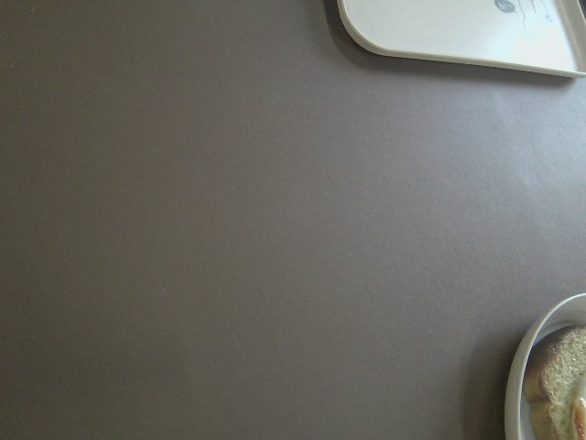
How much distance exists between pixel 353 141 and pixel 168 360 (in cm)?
19.1

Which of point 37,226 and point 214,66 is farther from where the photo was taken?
point 214,66

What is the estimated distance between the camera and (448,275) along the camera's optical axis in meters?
0.309

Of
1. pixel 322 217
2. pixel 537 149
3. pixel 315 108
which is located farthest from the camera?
pixel 537 149

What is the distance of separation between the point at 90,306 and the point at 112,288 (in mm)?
14

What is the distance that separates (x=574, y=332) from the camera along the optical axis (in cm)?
30.8

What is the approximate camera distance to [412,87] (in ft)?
1.135

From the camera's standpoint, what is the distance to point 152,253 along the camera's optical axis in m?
0.235

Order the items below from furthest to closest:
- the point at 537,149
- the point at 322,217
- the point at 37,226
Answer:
1. the point at 537,149
2. the point at 322,217
3. the point at 37,226

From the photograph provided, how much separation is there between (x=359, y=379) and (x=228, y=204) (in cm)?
13.3

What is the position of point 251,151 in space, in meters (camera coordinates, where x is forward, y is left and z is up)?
(0.275, 0.027, 0.046)

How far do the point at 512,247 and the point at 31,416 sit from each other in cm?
33.7

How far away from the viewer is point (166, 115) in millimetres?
260

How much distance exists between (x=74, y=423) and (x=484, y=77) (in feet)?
1.317

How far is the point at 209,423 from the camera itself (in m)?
0.223

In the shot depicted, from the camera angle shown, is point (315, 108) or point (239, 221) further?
point (315, 108)

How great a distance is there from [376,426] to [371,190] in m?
0.153

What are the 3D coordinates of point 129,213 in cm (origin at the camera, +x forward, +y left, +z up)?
(23.7, 9.1, 0.5)

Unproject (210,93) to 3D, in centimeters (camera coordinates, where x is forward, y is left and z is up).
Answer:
(27.5, 5.4, 8.4)

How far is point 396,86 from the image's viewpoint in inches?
13.37

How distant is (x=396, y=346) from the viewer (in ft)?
0.909

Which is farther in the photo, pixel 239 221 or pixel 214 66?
pixel 214 66

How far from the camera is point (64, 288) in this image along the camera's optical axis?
0.215 m
